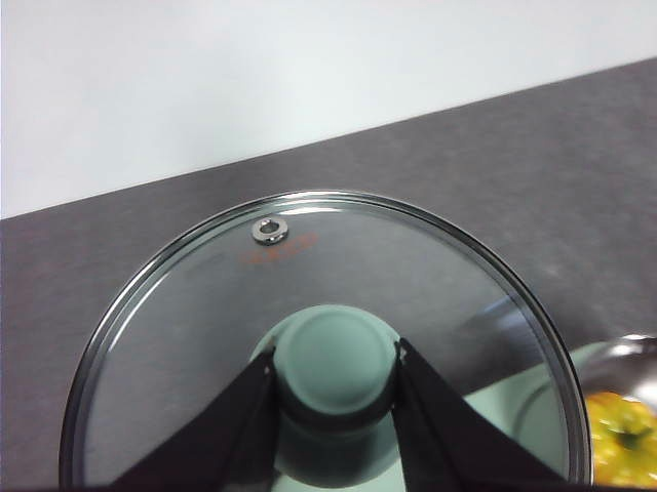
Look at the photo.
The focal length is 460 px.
Is the distance from the camera to pixel (198, 322) smaller than the distance from the camera to pixel (455, 474)? Return a boolean.
False
Depth to pixel (445, 101), please. Give it in cm.
66.5
Camera-to-pixel (308, 217) range, in cm?
17.7
How far away from the viewer does pixel (188, 242) sit, in cm?
16.9
How far is pixel (124, 339) from me, looking through this camera, in cm?
15.6
